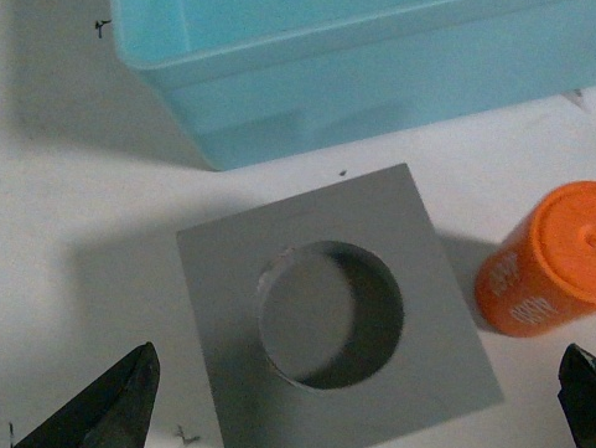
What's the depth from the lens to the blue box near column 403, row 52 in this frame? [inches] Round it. Approximately 8 inches.
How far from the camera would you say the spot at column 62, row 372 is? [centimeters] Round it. 25 centimeters from the camera.
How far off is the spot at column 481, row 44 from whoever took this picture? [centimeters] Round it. The camera is 21 centimeters from the spot at column 481, row 44.
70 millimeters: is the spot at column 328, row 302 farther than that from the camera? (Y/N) Y
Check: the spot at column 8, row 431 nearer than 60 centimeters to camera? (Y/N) Y
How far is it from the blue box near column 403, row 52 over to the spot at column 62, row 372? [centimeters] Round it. 22 centimeters or so.
